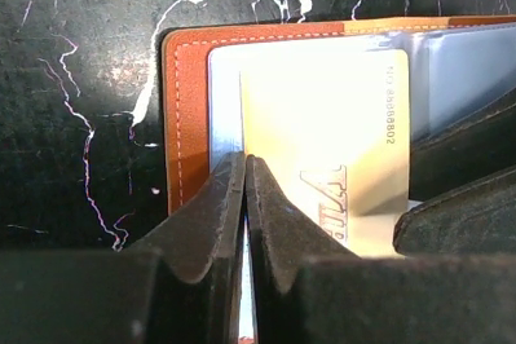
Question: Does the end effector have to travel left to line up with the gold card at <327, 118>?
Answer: no

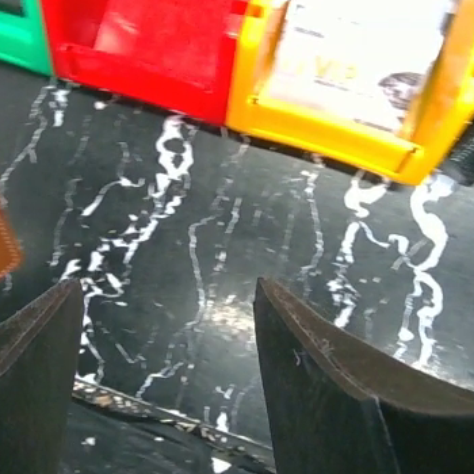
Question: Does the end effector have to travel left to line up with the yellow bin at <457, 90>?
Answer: no

